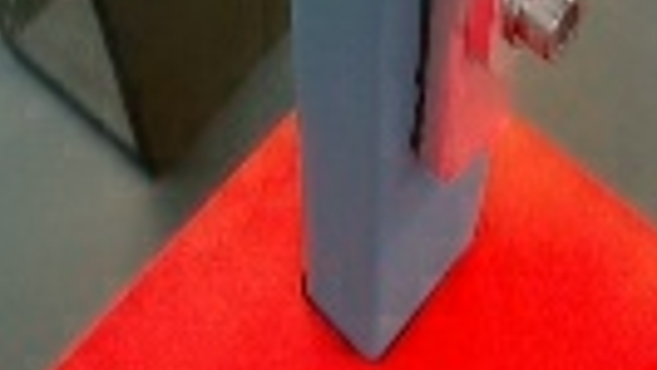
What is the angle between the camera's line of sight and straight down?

39 degrees

